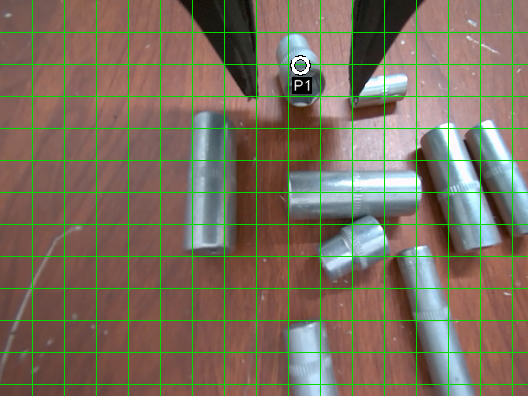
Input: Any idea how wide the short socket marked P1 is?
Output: 1.7 centimeters
